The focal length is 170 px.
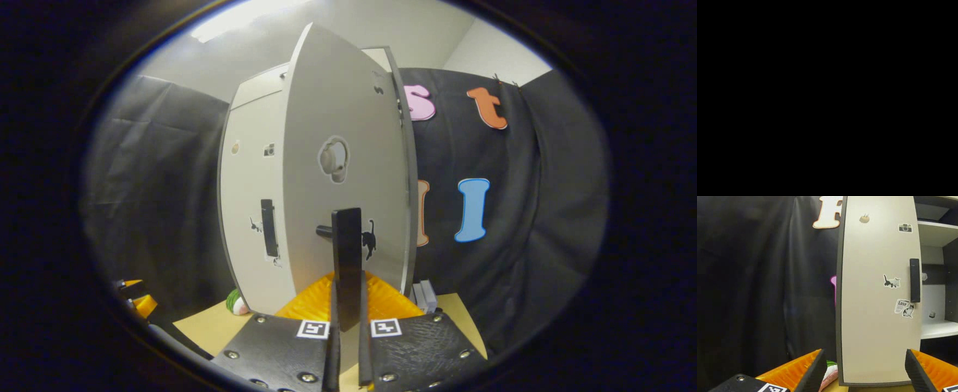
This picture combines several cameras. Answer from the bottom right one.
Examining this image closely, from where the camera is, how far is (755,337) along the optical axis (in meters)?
0.695

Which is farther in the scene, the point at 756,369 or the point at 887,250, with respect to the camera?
the point at 756,369

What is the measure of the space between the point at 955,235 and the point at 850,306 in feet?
1.835

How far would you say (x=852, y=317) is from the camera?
1.540 ft

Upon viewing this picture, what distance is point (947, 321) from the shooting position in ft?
1.953

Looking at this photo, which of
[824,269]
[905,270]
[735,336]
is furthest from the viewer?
[824,269]

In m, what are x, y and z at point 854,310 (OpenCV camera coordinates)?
(0.076, 0.054, 0.468)

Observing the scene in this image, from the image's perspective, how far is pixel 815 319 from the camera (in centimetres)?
95.0

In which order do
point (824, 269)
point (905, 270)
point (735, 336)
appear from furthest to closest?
point (824, 269) > point (735, 336) > point (905, 270)

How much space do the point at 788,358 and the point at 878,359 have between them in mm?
733

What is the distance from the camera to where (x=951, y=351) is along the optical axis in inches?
22.45

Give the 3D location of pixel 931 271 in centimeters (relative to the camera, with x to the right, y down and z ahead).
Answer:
(51.2, -12.4, 68.0)

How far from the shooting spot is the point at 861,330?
1.528 feet

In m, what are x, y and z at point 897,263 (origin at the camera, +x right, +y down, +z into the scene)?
(0.206, -0.100, 0.440)

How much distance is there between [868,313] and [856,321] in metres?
0.043

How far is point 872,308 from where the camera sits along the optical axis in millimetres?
457

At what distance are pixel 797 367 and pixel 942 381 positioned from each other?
110 millimetres

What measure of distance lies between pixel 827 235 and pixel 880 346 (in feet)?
2.486

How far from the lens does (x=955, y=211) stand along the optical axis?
44.9cm

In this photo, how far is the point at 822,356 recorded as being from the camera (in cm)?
14.8

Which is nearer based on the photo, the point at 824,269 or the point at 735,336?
the point at 735,336

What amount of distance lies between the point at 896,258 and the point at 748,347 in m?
0.721

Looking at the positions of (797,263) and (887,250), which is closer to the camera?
(887,250)
